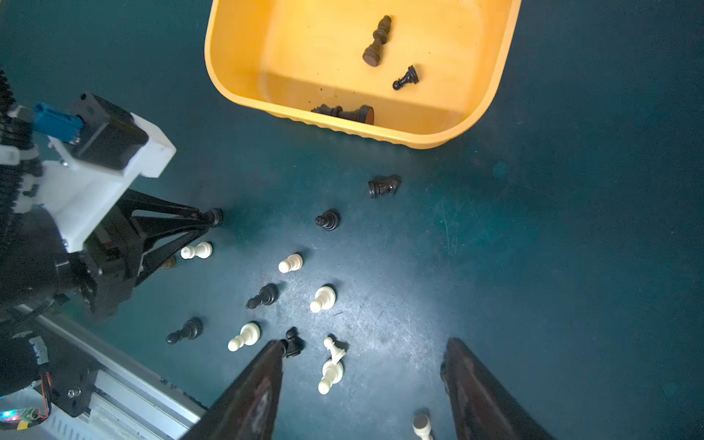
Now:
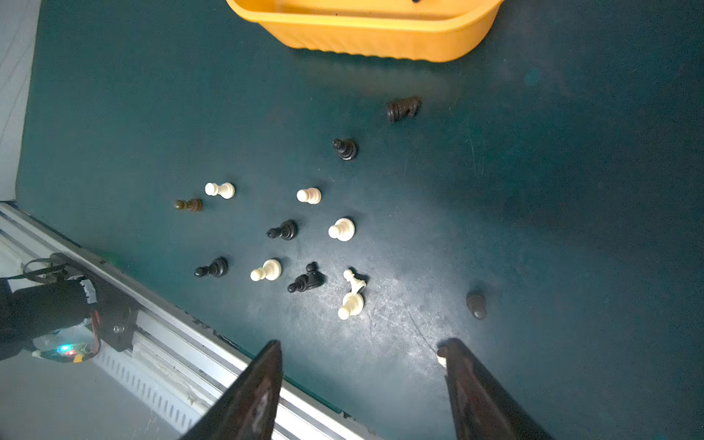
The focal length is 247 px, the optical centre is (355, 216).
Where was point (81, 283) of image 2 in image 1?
[31, 341]
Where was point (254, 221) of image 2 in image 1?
[232, 282]
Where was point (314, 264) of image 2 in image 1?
[293, 330]
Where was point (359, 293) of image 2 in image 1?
[339, 362]
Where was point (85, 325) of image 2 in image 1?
[33, 387]
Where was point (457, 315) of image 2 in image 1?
[432, 384]
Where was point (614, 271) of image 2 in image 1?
[567, 349]
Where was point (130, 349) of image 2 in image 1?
[87, 413]
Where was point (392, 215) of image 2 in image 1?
[372, 285]
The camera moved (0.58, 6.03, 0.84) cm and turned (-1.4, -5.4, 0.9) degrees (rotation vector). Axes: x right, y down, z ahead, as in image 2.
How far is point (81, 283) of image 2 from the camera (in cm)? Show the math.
In image 1: (31, 341)
Lens distortion: small, but non-square pixels can throw off triangulation
Depth by eye ~ 35.2 cm
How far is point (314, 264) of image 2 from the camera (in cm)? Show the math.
In image 1: (293, 330)
Lens distortion: small, but non-square pixels can throw off triangulation
Depth by eye ~ 26.6 cm
